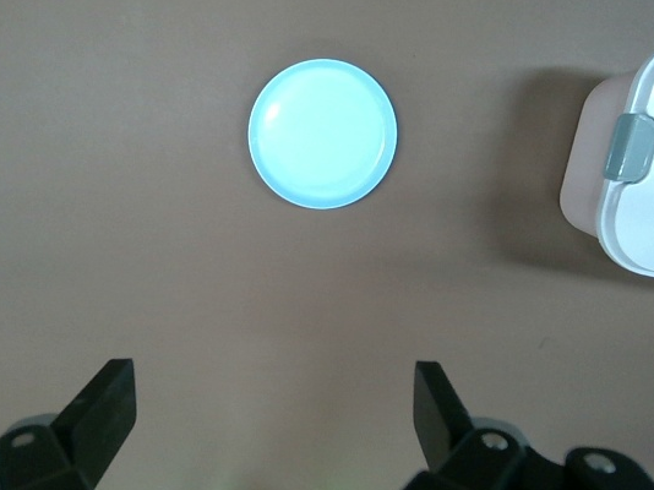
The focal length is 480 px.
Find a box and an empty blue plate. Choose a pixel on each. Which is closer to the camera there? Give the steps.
Box: pixel (643, 167), depth ≈ 45.5 cm
Empty blue plate: pixel (322, 134), depth ≈ 60.4 cm
Comparison: 45.5 < 60.4
Closer: box
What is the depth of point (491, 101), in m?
0.600
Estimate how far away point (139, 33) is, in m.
0.599
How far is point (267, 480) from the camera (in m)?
0.686
